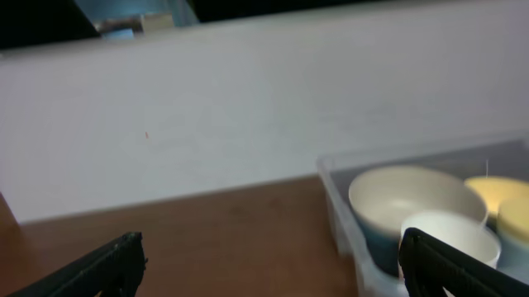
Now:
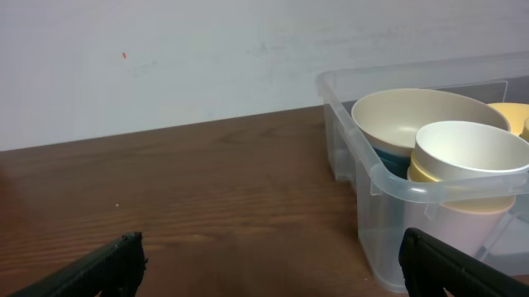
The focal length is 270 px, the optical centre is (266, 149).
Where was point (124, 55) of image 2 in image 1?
[147, 134]
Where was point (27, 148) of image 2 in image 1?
[52, 215]
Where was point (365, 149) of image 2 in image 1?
[357, 244]
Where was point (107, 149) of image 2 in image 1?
[126, 218]
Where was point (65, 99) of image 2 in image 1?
[92, 171]
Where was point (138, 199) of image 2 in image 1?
[155, 272]
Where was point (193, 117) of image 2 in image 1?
[206, 186]
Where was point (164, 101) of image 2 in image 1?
[179, 172]
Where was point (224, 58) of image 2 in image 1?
[235, 134]
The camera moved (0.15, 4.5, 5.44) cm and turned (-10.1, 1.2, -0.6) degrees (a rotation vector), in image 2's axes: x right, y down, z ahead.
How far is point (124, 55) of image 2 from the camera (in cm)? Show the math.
In image 1: (147, 134)
Lens distortion: small
Corrected for the turn = (147, 134) rotated by (10.1, -1.2, 0.6) degrees = (137, 84)
Shift in y = 84 − 55 = 29 px
Pixels from centre = 84 − 149 = -65 px
Depth = (focal length × move down − pixels from centre × move ahead) / shift = (270 × 4.5 − (-65) × 5.44) / 29 = (1215 − (-353.6)) / 29 = 1568.6 / 29 = 54.1 cm
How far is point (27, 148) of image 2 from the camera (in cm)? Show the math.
In image 1: (52, 215)
Lens distortion: small
Corrected for the turn = (52, 215) rotated by (10.1, -1.2, 0.6) degrees = (48, 165)
Shift in x = 48 − 27 = 21 px
Pixels from centre = 48 − 266 = -218 px
Depth = (focal length × move right − pixels from centre × move ahead) / shift = (270 × 0.15 − (-218) × 5.44) / 21 = (40.5 − (-1185.92)) / 21 = 1226.42 / 21 = 58.4 cm
